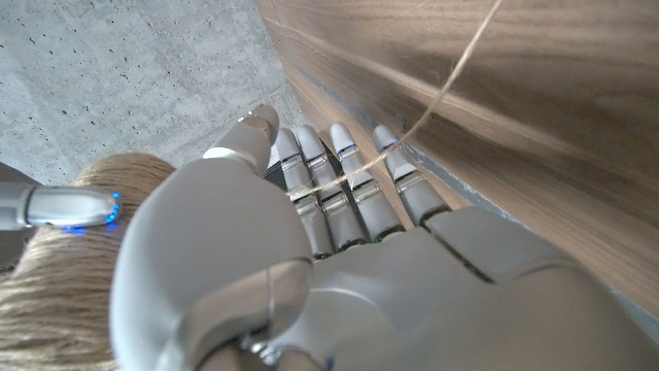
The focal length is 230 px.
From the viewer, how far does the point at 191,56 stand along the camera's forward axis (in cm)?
66.4

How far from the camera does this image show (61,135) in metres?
0.643

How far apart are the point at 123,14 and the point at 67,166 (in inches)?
17.47

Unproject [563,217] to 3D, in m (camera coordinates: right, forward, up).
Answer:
(0.140, 0.134, -0.014)

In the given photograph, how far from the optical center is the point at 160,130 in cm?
73.1

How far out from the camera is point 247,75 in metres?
0.748

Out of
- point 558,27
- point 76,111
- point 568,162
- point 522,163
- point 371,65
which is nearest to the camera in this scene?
point 558,27

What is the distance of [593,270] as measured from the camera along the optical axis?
134 millimetres

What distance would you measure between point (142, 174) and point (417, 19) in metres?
0.204

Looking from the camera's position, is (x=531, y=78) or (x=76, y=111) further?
(x=76, y=111)

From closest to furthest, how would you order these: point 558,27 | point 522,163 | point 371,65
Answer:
point 558,27, point 522,163, point 371,65

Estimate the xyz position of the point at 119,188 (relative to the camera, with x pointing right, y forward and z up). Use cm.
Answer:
(-11.7, 13.1, 0.2)

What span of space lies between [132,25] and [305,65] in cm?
48.0

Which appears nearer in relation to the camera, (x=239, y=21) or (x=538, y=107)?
(x=538, y=107)

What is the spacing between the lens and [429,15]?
147 millimetres

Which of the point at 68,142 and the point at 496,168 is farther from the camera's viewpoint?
the point at 68,142

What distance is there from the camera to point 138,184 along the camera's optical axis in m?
0.137

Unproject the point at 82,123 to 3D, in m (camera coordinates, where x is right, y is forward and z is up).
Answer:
(-0.681, 0.647, 0.178)

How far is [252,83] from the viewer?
76.7cm

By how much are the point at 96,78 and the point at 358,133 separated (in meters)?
0.724

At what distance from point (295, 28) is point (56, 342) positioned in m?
0.478

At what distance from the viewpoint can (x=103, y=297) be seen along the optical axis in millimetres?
102
